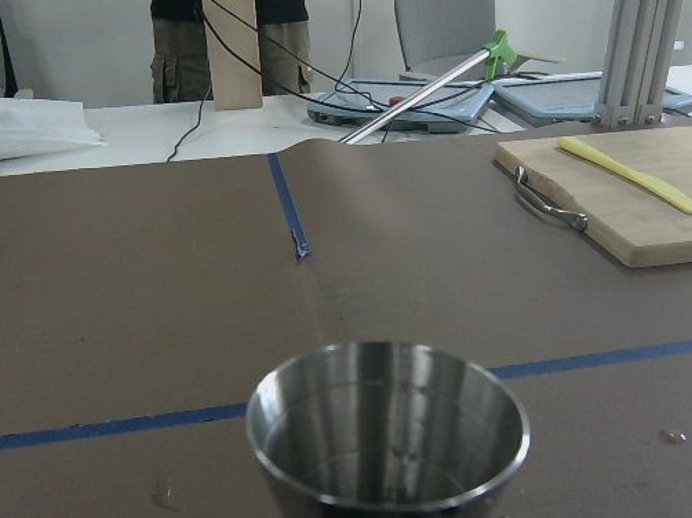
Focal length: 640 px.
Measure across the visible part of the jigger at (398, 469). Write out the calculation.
Physical size ≈ 6.7 cm
Edges: (263, 469), (516, 469)
Size in the image = 516 - 263 = 253 px
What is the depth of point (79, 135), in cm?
106.1
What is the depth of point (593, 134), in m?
0.640
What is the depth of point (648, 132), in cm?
63.8
